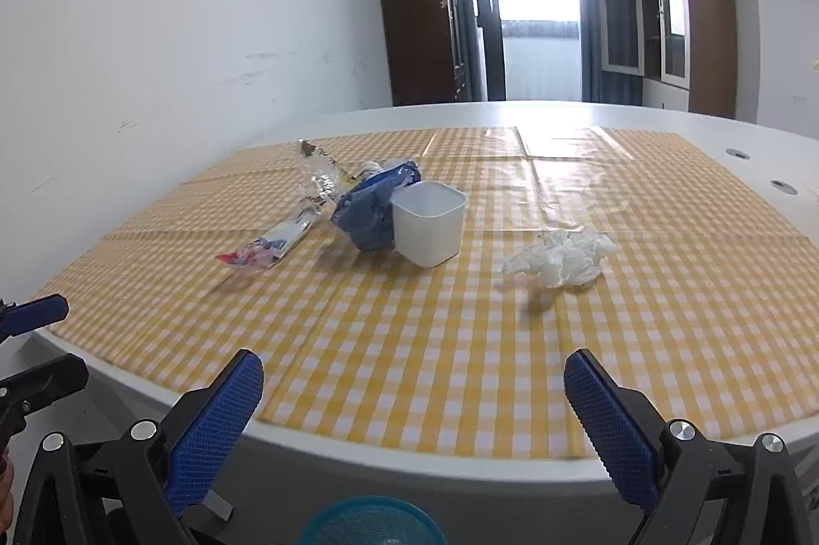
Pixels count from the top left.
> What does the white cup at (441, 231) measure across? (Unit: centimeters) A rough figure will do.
approx. 7 centimeters
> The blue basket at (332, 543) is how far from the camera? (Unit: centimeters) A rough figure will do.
approx. 59 centimeters
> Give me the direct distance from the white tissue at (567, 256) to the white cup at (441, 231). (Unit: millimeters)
approx. 116 millimeters
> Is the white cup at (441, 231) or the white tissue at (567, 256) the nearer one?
the white tissue
